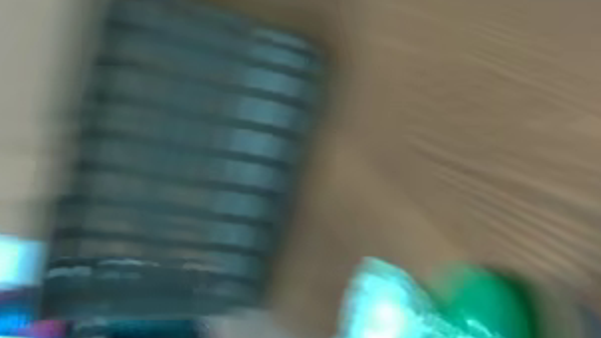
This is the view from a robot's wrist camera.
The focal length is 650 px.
What's the range from the camera to the grey basket at [198, 110]? 67.4cm.
What would a ruler say the grey basket at [198, 110] is, lengthwise? 34.8cm.
Can you estimate how wide the grey basket at [198, 110] actually is? 24.4cm.
